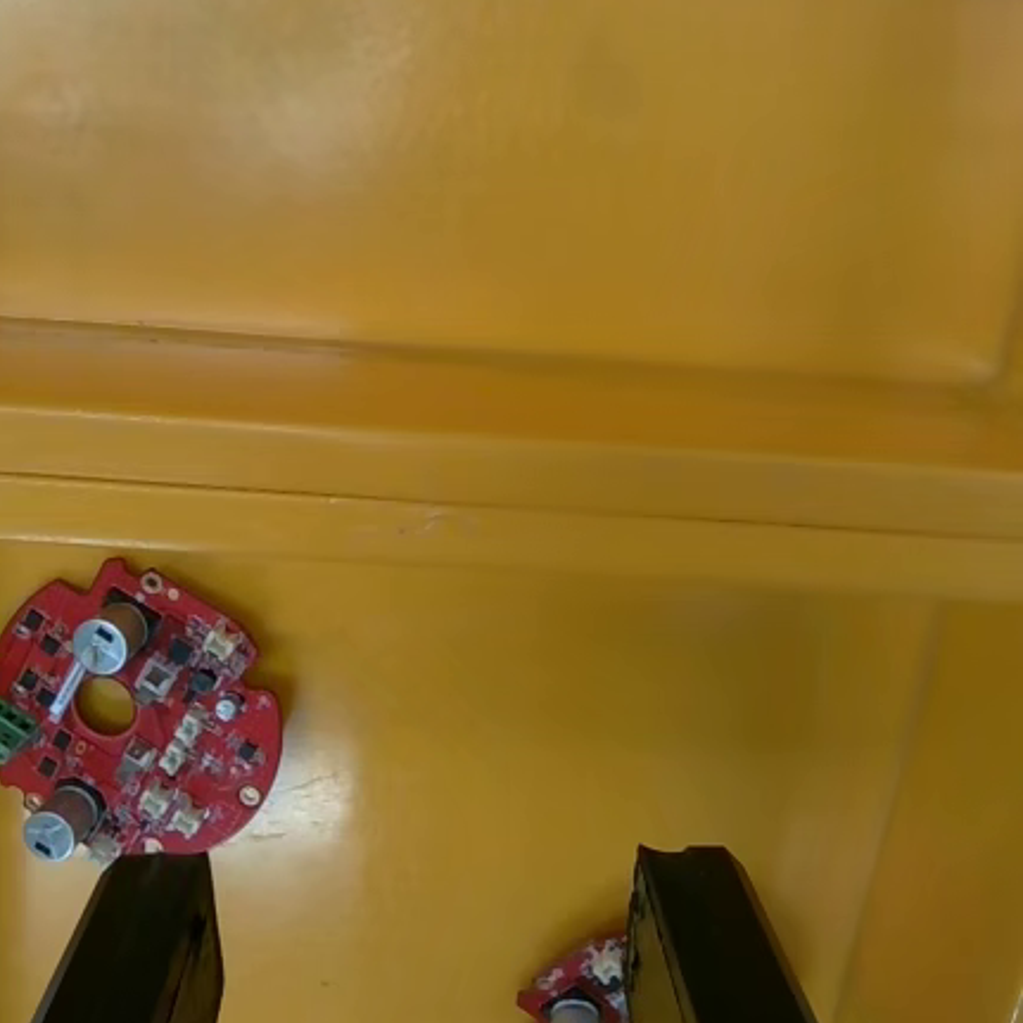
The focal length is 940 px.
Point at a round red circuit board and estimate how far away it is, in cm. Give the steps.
Location: (179, 772)
Endpoints: (11, 625), (257, 808)
Span in the image = √((257 - 11)² + (808 - 625)²) = 307 px
Physical span ≈ 9.0 cm
Distance from the camera = focal length · physical span / span in the image = 940 · 9.0 / 307 = 27.6 cm
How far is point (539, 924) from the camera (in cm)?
30.6
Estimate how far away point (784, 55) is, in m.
0.229
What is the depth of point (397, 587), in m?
0.270
